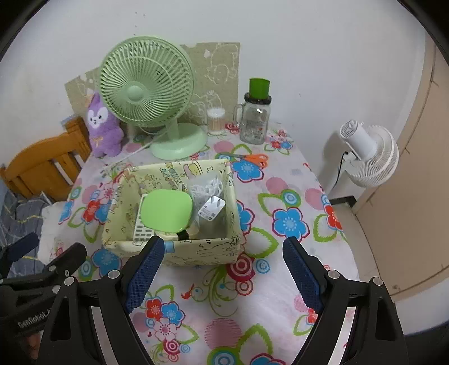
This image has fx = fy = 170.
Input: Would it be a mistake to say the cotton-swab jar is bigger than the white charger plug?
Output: no
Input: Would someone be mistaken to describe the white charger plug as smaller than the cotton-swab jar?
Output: no
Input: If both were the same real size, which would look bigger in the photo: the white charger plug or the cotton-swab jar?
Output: the white charger plug
